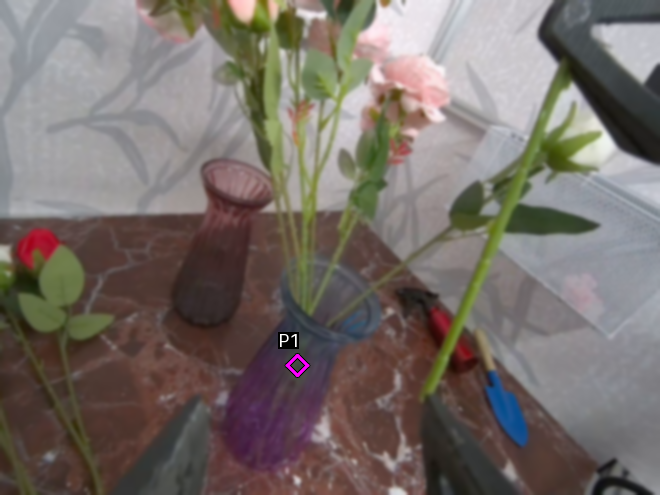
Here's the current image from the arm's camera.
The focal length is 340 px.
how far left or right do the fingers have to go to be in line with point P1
left: 12mm
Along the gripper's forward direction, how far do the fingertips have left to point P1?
173mm
